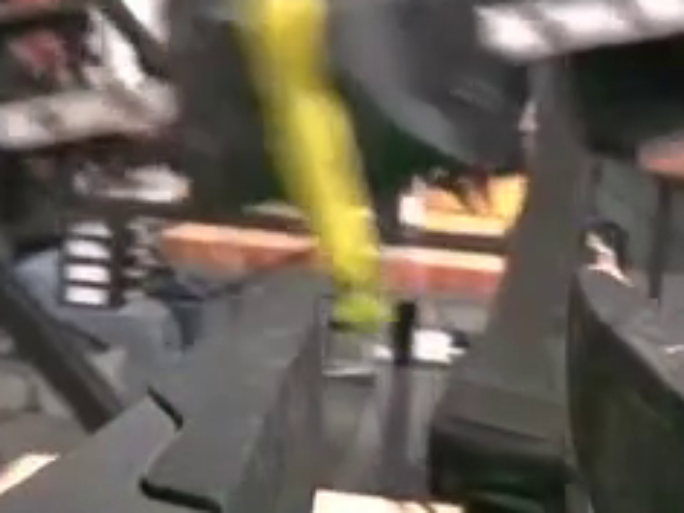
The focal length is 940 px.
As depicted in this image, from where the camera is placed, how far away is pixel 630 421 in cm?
8.8

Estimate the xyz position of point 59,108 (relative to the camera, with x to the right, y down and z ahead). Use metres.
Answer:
(-0.069, -0.036, 0.230)

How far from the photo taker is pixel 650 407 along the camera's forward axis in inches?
3.29

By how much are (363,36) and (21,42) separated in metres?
0.11

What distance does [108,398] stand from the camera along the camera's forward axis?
0.57 m

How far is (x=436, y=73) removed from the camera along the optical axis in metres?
0.20

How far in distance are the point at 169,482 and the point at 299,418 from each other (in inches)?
0.88

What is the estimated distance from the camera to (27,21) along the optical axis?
24.5cm

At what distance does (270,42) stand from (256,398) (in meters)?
0.08

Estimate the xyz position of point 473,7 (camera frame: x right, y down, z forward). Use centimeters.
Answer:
(2.9, -5.5, 20.1)

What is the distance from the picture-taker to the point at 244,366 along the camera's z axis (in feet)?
0.27

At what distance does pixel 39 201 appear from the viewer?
243 millimetres

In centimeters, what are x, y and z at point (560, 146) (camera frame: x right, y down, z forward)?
(13.0, -6.6, 55.3)

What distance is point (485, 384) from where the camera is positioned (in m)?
0.53

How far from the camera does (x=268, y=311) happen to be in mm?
95
